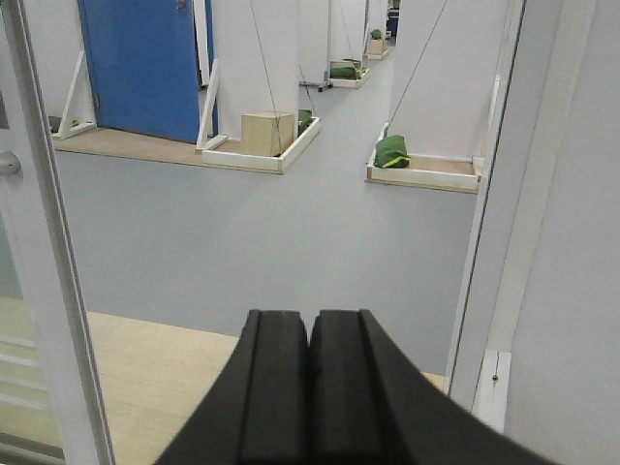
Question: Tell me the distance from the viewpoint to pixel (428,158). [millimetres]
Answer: 3172 mm from the camera.

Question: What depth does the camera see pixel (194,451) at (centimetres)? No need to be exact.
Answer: Around 7 cm.

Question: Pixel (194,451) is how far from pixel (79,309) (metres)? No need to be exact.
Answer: Straight line: 0.81 m.

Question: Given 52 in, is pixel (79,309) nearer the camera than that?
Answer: Yes.

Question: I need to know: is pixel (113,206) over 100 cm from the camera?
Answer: Yes.

